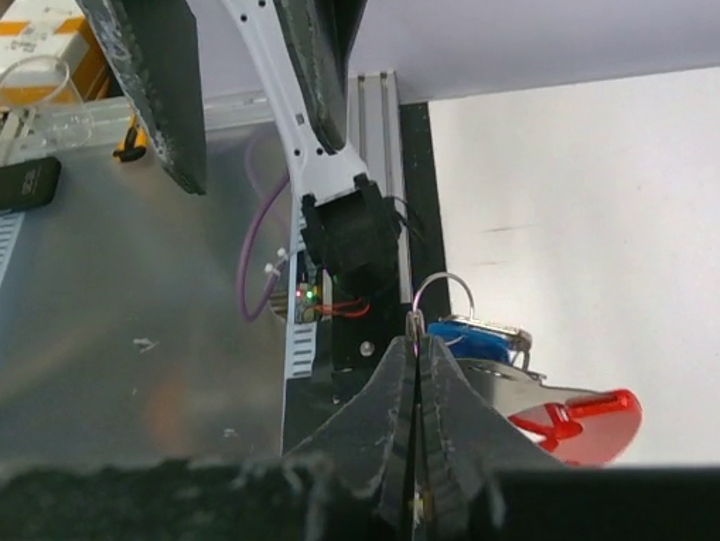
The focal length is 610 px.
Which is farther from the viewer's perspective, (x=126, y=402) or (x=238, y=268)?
(x=238, y=268)

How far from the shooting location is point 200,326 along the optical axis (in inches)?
25.62

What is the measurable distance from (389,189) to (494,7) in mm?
254

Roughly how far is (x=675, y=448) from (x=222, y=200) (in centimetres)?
54.6

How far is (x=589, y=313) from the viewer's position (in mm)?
571

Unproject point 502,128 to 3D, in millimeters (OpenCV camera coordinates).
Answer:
(172, -170, 717)

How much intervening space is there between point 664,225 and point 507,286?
0.18 metres

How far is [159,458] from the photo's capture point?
0.58m

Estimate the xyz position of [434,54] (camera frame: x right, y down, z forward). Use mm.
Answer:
(97, -275, 773)

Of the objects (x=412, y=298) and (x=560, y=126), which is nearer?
(x=412, y=298)

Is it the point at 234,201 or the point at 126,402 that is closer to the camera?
the point at 126,402

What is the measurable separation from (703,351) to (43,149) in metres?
0.83

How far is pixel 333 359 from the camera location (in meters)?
0.60

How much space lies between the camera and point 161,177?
777 mm

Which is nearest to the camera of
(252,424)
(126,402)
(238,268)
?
(252,424)

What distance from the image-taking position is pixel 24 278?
2.404 feet

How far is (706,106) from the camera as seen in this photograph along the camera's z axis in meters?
0.68

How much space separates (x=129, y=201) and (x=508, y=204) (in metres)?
0.45

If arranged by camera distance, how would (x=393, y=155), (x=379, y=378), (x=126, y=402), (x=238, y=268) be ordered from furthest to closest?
(x=393, y=155)
(x=238, y=268)
(x=126, y=402)
(x=379, y=378)

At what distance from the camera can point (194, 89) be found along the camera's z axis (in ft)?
0.58

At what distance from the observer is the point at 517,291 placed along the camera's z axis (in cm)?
60.0

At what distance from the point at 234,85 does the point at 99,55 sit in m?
0.55

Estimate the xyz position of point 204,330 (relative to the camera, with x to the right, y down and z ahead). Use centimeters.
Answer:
(-15.8, 6.2, 64.7)
